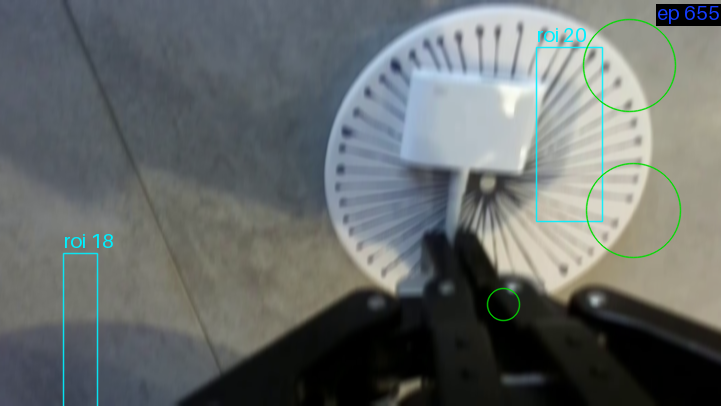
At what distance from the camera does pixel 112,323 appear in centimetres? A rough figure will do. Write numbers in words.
Nineteen centimetres

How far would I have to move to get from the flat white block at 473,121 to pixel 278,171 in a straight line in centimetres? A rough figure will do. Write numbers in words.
Six centimetres

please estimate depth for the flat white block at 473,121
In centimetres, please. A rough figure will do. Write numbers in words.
Fifteen centimetres

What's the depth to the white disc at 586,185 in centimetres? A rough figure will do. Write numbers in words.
Sixteen centimetres

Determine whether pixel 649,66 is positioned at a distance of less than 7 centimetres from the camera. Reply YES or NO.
NO

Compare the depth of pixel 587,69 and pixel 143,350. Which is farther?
Pixel 143,350

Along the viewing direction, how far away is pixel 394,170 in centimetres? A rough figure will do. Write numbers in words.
Sixteen centimetres

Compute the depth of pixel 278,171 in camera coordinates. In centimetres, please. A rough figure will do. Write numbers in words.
Seventeen centimetres

